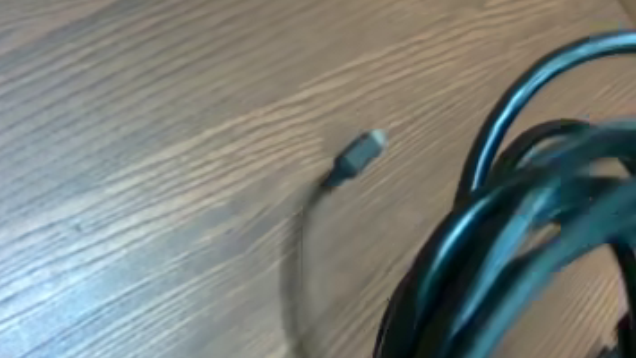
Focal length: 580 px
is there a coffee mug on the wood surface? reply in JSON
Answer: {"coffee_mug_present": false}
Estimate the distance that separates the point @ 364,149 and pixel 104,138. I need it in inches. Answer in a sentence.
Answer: Taking depth into account, the point @ 364,149 and pixel 104,138 are 7.7 inches apart.
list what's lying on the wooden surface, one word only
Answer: cables
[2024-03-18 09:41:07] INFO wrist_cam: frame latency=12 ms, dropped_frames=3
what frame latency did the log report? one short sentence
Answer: The log reported a frame latency of 12 ms.
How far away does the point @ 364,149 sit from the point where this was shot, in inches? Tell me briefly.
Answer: The depth at the point @ 364,149 is 19.6 inches.
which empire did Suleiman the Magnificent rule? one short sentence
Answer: He ruled the Ottoman Empire.
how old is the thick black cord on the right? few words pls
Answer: can't tell from a photo
